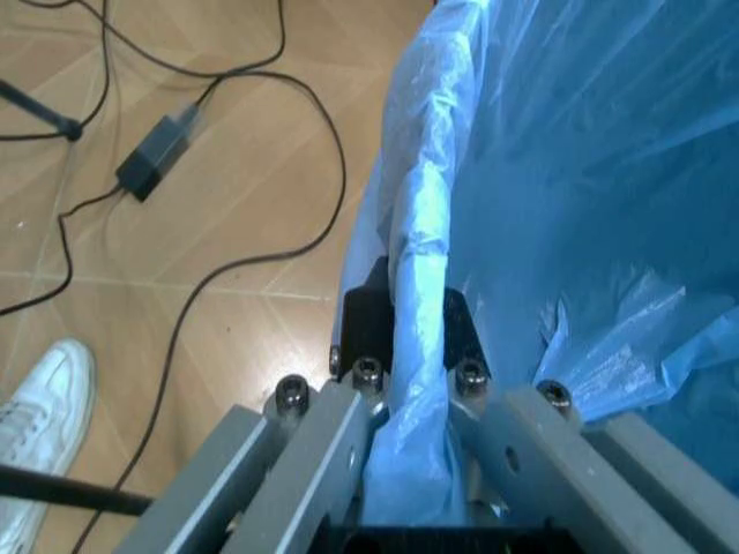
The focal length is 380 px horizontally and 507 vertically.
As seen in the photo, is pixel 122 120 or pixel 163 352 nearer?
pixel 163 352

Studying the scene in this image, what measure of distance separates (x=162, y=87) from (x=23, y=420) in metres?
0.508

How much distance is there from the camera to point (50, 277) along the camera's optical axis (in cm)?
64.4

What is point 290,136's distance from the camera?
753 mm

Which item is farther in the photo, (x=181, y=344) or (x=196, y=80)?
(x=196, y=80)

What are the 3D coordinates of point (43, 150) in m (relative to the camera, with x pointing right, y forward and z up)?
(-0.621, 0.708, 0.179)

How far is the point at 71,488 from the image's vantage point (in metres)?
0.385

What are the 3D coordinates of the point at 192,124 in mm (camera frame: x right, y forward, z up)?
(-347, 733, 224)

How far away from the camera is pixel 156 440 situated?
58.7cm

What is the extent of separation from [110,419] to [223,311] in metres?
0.211

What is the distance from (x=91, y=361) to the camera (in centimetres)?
59.6

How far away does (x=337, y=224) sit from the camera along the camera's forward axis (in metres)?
0.710

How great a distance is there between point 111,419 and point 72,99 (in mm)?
496

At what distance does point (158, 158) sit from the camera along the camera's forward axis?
2.244ft

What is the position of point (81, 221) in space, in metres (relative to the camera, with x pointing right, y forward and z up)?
(-0.524, 0.675, 0.076)

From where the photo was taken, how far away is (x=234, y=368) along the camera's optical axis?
62.6 centimetres

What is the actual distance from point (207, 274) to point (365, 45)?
498 millimetres

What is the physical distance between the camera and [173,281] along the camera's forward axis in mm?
657

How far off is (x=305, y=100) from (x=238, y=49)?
6.95 inches

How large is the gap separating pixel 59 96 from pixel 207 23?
0.311 m

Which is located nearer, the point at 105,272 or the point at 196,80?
the point at 105,272
